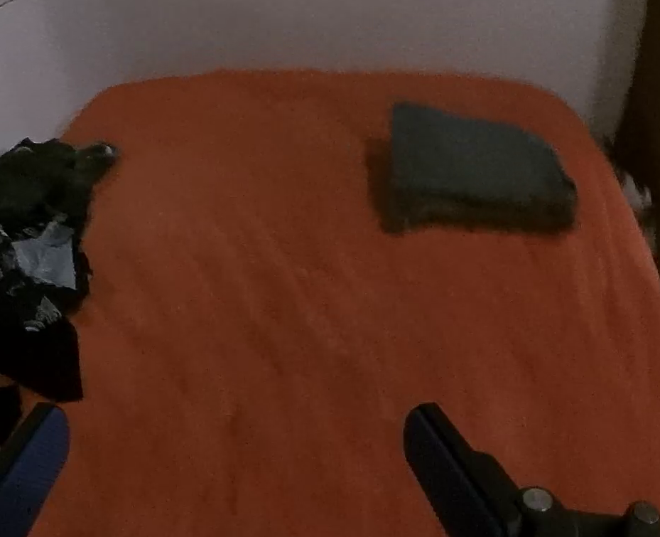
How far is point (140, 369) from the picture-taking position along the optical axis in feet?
1.783

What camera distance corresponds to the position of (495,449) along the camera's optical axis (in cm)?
48.9

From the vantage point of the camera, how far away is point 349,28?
3.866 feet

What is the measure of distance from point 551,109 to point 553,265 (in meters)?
0.653

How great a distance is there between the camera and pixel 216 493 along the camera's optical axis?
44.5cm

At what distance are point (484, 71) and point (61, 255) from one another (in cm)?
128.6

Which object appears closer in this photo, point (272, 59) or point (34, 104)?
point (34, 104)

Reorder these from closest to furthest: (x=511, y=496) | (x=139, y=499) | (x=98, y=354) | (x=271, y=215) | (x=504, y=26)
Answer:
(x=511, y=496) < (x=139, y=499) < (x=98, y=354) < (x=271, y=215) < (x=504, y=26)

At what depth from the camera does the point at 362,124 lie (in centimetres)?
94.9

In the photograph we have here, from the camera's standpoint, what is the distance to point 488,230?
2.392 ft

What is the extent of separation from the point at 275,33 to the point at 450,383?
1126 mm

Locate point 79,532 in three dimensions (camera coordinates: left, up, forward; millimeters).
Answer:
(279, -318, 384)

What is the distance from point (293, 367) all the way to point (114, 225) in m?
0.443

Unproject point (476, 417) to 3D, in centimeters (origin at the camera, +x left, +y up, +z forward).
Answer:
(-19.5, -18.6, 51.7)

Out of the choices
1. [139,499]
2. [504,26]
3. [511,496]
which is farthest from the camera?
[504,26]

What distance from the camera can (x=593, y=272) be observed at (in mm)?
678

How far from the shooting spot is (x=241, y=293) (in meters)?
0.641

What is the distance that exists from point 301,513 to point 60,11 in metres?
1.382

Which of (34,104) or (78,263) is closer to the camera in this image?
(78,263)

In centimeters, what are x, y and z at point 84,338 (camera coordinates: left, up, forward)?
(35.9, -10.4, 56.6)

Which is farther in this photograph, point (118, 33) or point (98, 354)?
point (118, 33)

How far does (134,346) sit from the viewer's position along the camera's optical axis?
567 millimetres

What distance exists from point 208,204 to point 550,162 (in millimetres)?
660
